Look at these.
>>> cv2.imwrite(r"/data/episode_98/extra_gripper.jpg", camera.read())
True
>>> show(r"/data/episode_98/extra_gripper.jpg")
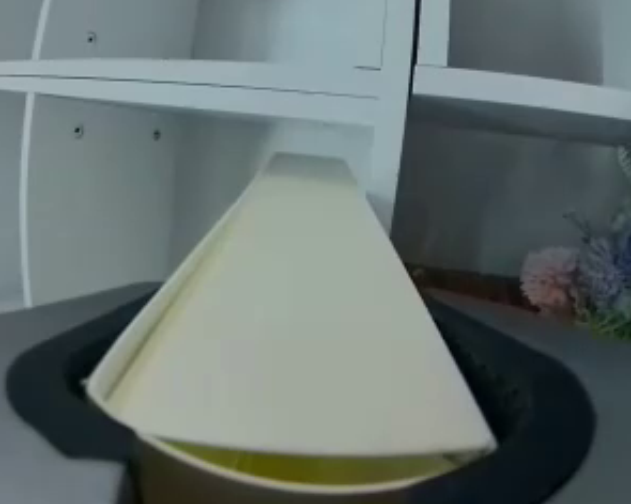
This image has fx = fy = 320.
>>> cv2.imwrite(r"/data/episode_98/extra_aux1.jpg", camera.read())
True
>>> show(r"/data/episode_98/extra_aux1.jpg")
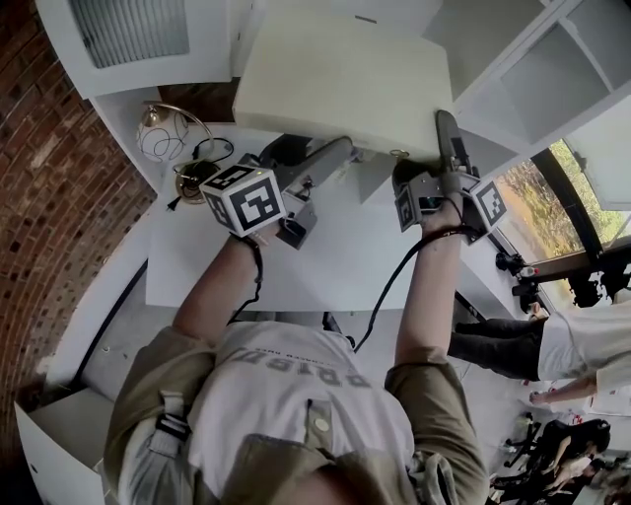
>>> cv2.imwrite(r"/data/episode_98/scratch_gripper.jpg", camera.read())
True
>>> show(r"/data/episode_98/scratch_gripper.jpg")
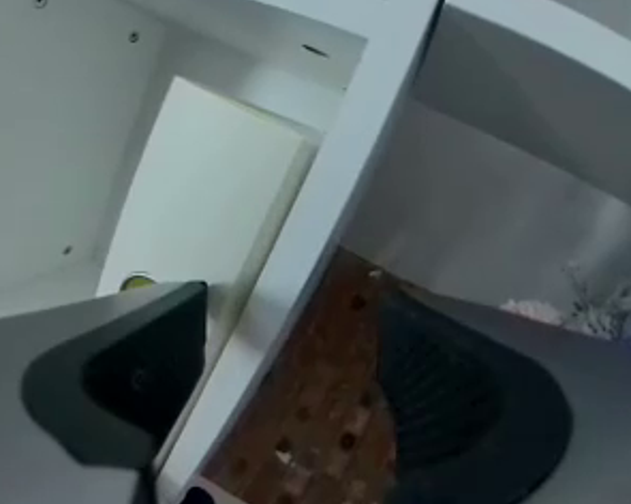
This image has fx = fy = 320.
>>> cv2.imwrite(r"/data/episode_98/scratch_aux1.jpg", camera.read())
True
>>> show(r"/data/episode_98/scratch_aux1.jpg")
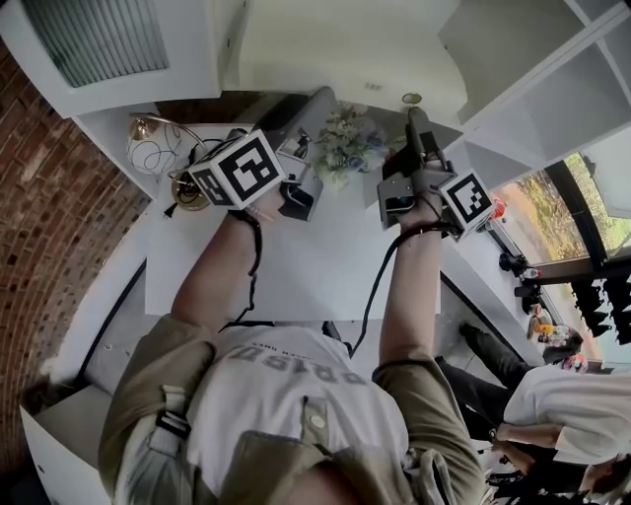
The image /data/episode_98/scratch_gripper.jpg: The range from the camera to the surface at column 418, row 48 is 80 millimeters.
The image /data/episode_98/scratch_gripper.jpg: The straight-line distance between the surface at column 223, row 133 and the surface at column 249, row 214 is 28 millimeters.
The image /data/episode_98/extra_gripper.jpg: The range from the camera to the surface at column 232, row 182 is 427 millimeters.
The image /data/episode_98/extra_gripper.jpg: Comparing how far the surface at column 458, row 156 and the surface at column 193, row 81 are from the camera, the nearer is the surface at column 193, row 81.
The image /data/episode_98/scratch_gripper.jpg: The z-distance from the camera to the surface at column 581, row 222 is 436 millimeters.
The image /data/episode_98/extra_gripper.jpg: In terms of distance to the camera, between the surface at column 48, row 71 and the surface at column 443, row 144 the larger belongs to the surface at column 443, row 144.
